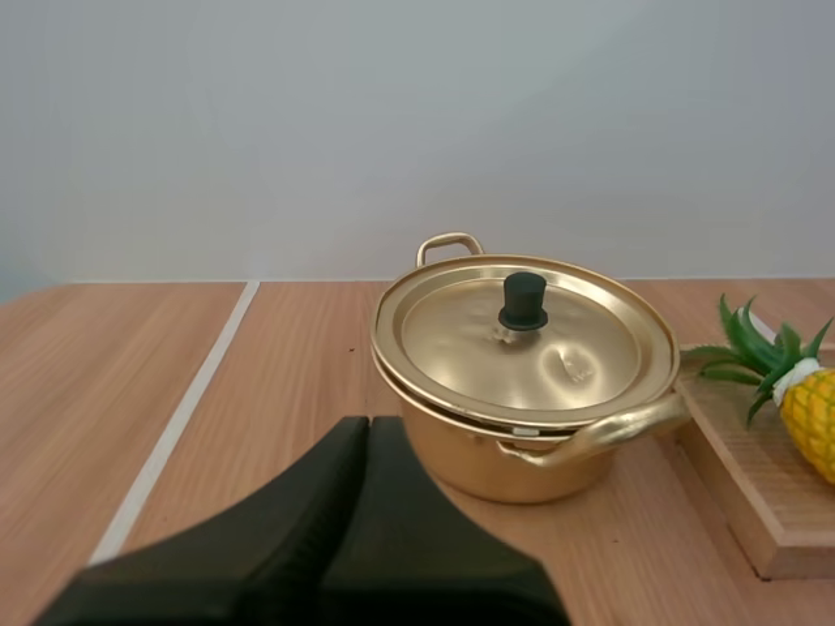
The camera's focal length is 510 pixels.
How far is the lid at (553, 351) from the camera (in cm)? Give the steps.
Actual size ≈ 16.4 cm
Edges: (380, 301), (670, 385)
Size in the image = √((670 - 380)² + (385 - 301)²) = 302 px
Depth = focal length × actual size / size in the image = 510 × 16.4 / 302 = 27.7 cm
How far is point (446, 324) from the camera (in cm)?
29.0
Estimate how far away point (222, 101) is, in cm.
40.9
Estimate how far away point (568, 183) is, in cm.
45.1
